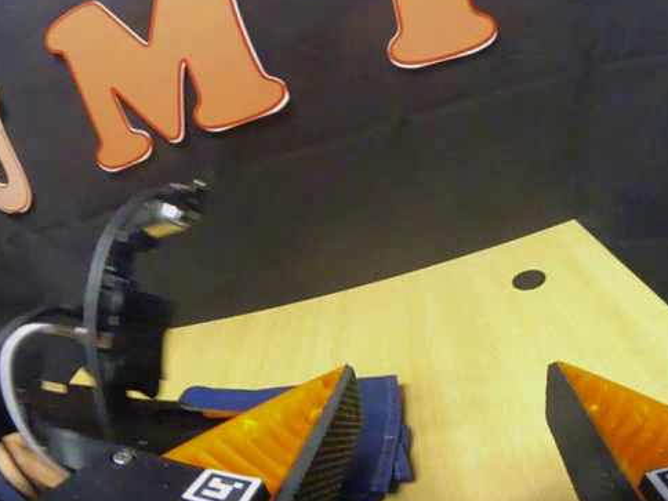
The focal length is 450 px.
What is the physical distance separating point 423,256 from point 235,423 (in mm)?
669

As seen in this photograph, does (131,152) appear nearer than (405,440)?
No

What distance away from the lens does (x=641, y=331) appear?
0.43 meters

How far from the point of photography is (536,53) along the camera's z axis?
1.810 feet

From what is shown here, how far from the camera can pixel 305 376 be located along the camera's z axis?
611mm

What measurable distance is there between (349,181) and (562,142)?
35.9cm

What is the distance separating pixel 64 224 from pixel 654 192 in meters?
1.10

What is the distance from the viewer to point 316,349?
66.7cm

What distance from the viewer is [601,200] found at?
68.6 cm

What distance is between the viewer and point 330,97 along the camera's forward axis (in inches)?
24.29

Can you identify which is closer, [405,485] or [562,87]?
[405,485]

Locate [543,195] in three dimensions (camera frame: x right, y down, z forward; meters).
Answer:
(0.356, -0.101, 0.691)

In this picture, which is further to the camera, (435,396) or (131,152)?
(131,152)

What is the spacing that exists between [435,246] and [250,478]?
69.6 centimetres

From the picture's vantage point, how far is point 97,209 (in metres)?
0.73

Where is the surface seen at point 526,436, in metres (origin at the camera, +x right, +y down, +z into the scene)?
(0.177, 0.223, 0.383)

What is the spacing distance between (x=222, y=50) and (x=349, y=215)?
1.179 feet

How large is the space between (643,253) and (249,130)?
0.76m

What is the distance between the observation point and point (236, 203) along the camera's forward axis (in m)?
0.72

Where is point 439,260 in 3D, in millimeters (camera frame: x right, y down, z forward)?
(185, 22, 770)

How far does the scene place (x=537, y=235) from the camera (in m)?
0.74
